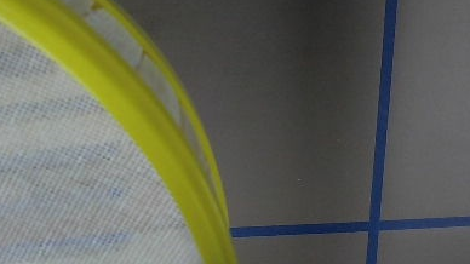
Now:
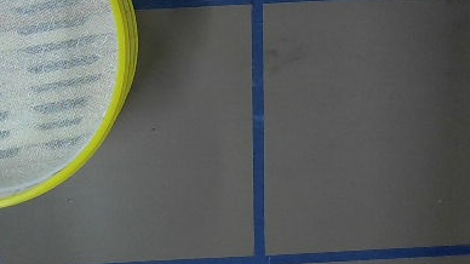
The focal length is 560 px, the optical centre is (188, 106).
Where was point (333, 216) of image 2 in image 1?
hidden
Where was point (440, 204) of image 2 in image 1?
[299, 182]
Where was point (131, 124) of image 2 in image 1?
out of view
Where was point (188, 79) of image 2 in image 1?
hidden
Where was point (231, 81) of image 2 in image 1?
hidden
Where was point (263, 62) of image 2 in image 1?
hidden
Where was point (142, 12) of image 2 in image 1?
out of view
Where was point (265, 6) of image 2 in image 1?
out of view
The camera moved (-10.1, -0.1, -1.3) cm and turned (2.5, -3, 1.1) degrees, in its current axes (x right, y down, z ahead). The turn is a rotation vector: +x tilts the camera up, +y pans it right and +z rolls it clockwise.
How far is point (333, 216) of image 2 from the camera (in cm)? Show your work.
In image 1: hidden, so can't triangulate
Estimated depth ≈ 51.0 cm
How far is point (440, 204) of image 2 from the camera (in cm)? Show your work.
In image 1: (299, 182)
Lens distortion: small
Corrected for the turn = (299, 182) rotated by (-2.5, 3, -1.1) degrees = (332, 206)
Shift in x = 332 - 440 = -108 px
Pixels from centre = 332 - 188 = 144 px
Depth = (focal length * move right - pixels from centre * move ahead) / shift = (560 * (-10.1) - 144 * (-1.3)) / (-108) = (-5656 - (-187.2)) / (-108) = -5468.8 / (-108) = 50.6 cm
